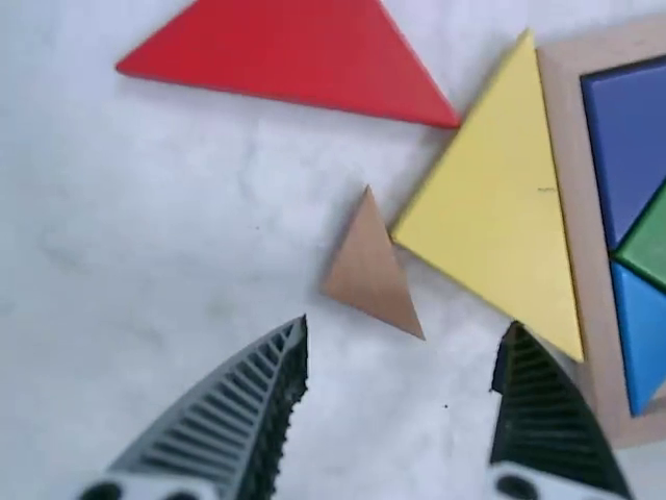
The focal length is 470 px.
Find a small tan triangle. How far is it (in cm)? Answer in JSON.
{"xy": [366, 266], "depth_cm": 13.8}
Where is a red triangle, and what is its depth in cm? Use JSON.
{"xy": [286, 50], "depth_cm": 12.7}
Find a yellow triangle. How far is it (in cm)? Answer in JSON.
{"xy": [498, 203], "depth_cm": 13.3}
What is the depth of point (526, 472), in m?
0.076
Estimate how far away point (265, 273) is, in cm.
14.3
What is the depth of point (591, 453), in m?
0.081
